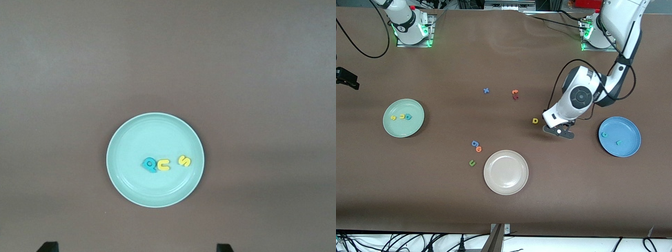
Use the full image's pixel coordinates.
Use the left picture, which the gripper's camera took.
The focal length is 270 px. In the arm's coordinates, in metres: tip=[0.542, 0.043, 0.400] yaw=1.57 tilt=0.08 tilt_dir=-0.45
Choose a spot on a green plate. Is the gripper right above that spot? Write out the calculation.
Green plate: at (142, 185)
Spot straight below the gripper: (157, 145)
Offset right in the picture ~ -0.032 m
Offset up in the picture ~ -0.087 m
Picture right, in the arm's axes = (cos(yaw), sin(yaw)) = (cos(1.57), sin(1.57)) = (0.001, 1.000)
Picture up, in the arm's axes = (-sin(yaw), cos(yaw)) = (-1.000, 0.001)
Move = offset right * picture right + offset up * picture up = -0.032 * (0.001, 1.000) + (-0.087) * (-1.000, 0.001) = (0.087, -0.032) m
Goal = tip + move = (0.542, 0.043) + (0.087, -0.032) = (0.629, 0.011) m
Length of the move = sqrt(0.087**2 + (-0.032)**2) = 0.093 m
Lined up (within 0.02 m)? 0.093 >= 0.02, so no
